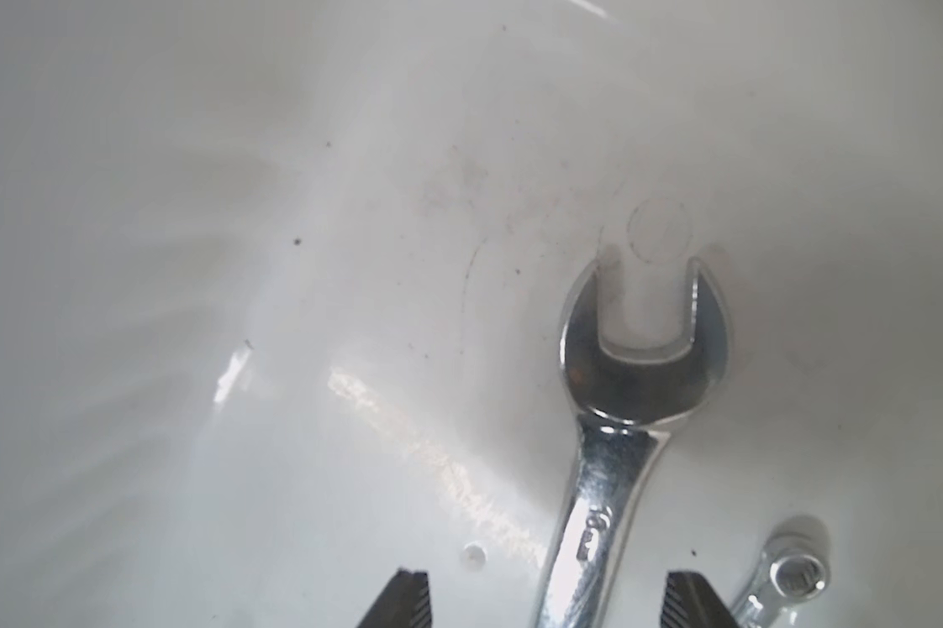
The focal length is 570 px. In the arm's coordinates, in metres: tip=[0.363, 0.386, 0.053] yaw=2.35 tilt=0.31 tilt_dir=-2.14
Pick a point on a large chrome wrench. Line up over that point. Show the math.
Large chrome wrench: pixel (639, 390)
Going straight down, the gripper lands at: (565, 478)
Gap right in the image ~ 0.015 m
Gap up in the image ~ 0.020 m
Image right, in the arm's axes = (cos(yaw), sin(yaw)) = (cos(2.35), sin(2.35)) = (-0.703, 0.711)
Image up, in the arm's axes = (-sin(yaw), cos(yaw)) = (-0.711, -0.703)
Move = gap right * image right + gap up * image up = 0.015 * (-0.703, 0.711) + 0.020 * (-0.711, -0.703) = (-0.025, -0.003) m
Goal = tip + move = (0.363, 0.386) + (-0.025, -0.003) = (0.338, 0.383) m
Length of the move = sqrt((-0.025)**2 + (-0.003)**2) = 0.025 m
Lined up before moving (within 0.02 m)? 0.025 >= 0.02, so no
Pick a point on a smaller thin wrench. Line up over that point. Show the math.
Smaller thin wrench: pixel (798, 573)
Going straight down, the gripper lands at: (565, 478)
Gap right in the image ~ 0.053 m
Gap up in the image ~ -0.020 m
Image right, in the arm's axes = (cos(yaw), sin(yaw)) = (cos(2.35), sin(2.35)) = (-0.703, 0.711)
Image up, in the arm's axes = (-sin(yaw), cos(yaw)) = (-0.711, -0.703)
Move = gap right * image right + gap up * image up = 0.053 * (-0.703, 0.711) + (-0.020) * (-0.711, -0.703) = (-0.023, 0.052) m
Goal = tip + move = (0.363, 0.386) + (-0.023, 0.052) = (0.340, 0.438) m
Length of the move = sqrt((-0.023)**2 + 0.052**2) = 0.057 m
Lined up before moving (within 0.02 m)? 0.057 >= 0.02, so no
